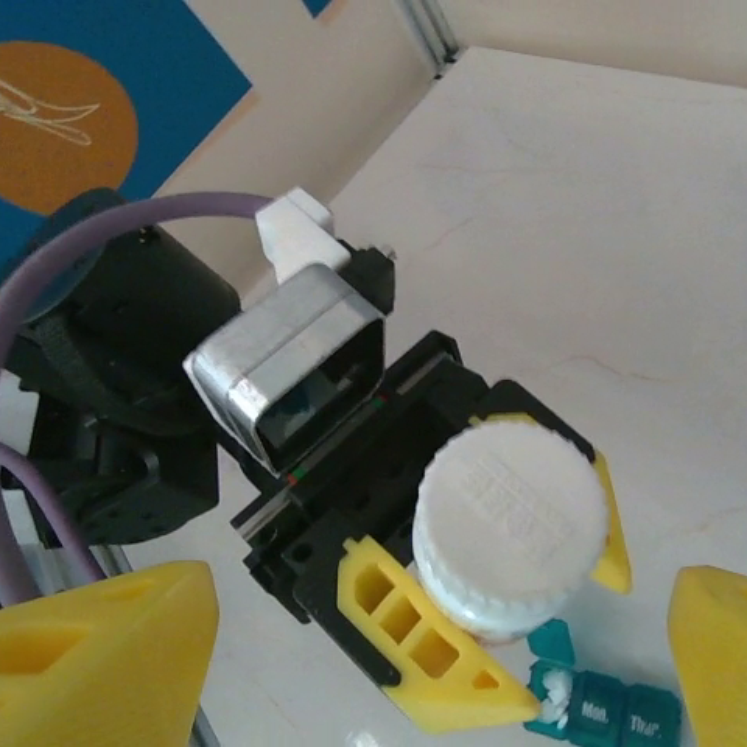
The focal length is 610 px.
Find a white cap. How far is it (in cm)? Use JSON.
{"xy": [511, 505], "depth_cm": 12.8}
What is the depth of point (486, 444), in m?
0.135
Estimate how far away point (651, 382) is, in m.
0.448
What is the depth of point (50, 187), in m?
0.607
